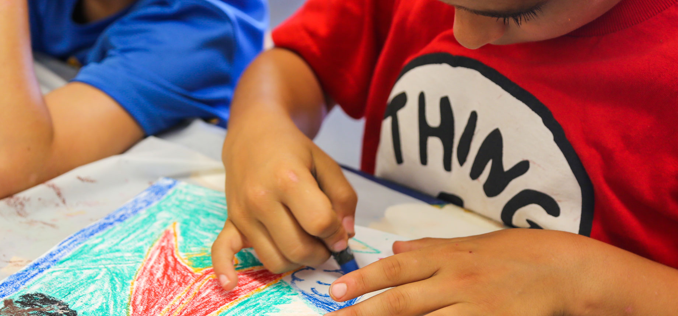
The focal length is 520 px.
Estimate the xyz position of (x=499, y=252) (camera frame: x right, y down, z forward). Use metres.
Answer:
(0.12, 0.07, 0.39)

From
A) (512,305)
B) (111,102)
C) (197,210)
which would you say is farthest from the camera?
(111,102)

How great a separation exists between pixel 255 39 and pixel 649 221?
607 mm

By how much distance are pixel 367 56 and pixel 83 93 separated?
1.16ft

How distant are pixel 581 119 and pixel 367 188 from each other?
230 mm

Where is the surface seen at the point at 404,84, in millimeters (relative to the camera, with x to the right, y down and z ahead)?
(74, -82, 587)

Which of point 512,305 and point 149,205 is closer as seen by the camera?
point 512,305

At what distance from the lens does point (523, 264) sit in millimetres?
381

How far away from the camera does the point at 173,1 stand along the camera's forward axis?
0.74 meters

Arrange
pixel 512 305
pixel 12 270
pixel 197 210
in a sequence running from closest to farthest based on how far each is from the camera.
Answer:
pixel 512 305
pixel 12 270
pixel 197 210

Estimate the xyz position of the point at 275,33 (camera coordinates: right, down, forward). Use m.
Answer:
(-0.08, -0.16, 0.68)

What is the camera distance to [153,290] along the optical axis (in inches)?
16.5

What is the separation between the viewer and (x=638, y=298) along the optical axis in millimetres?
385

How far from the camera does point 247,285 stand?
0.43m

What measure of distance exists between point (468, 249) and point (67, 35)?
73 centimetres

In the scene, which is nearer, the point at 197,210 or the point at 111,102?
the point at 197,210

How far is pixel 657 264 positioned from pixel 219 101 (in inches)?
22.9

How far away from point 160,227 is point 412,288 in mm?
256

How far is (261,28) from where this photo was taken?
0.84m

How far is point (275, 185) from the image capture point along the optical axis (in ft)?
1.42

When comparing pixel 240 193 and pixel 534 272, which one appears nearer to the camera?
pixel 534 272

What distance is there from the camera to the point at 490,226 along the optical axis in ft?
1.70

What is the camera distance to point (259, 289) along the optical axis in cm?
43
